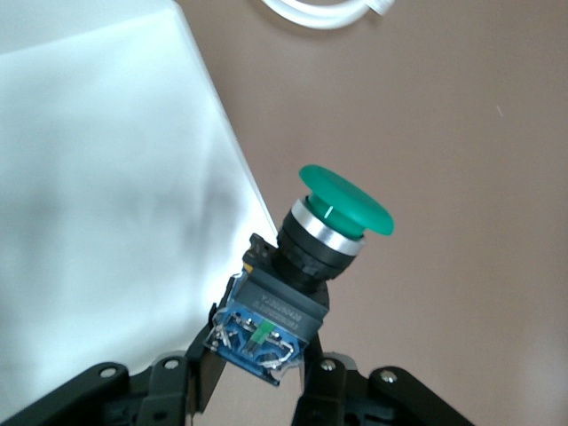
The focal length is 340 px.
Question: How much distance separates the camera from the spot at (75, 78)?
A: 0.298 m B: 0.210 m
Answer: A: 0.298 m

Question: Is it more than 0.19 m from the camera to the button located at (343, 209)?
A: No B: Yes
Answer: A: No

Question: Assess if the white drawer located at (106, 195) is at a larger distance from the camera than the spot at (318, 82).
A: No B: Yes
Answer: A: No

Question: The spot at (215, 31) is less than 0.7 m from camera, true?
A: Yes B: No
Answer: A: Yes

Question: The spot at (278, 130) or the spot at (466, 49): which one is nearer the camera?
A: the spot at (466, 49) B: the spot at (278, 130)
Answer: B: the spot at (278, 130)

Question: How far back from the lens is the spot at (96, 48)?
A: 1.268 m B: 0.621 m C: 2.589 m D: 0.304 m
Answer: D: 0.304 m

Question: Estimate the real-world distance between the button located at (343, 209) and the spot at (534, 40).
A: 0.244 m B: 0.056 m C: 0.117 m D: 0.510 m
Answer: D: 0.510 m

Question: Estimate the distance between the camera and the spot at (534, 40).
A: 1.236 m B: 0.447 m C: 0.269 m D: 0.744 m
Answer: B: 0.447 m

